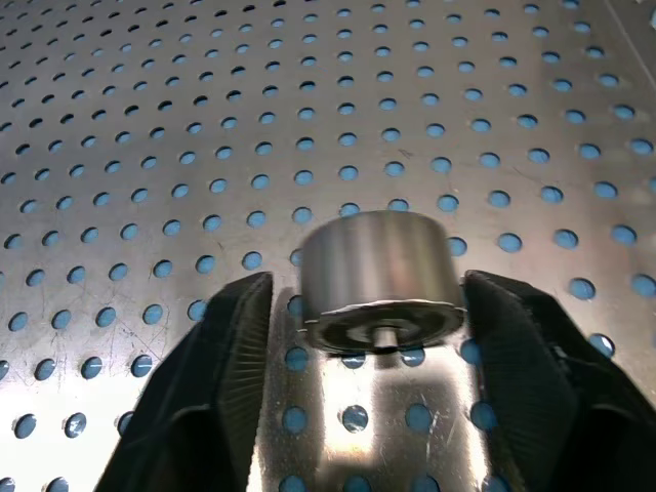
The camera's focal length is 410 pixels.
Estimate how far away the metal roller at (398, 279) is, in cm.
9.4
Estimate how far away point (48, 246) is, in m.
0.143
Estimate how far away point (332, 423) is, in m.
0.102
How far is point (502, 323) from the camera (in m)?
0.082
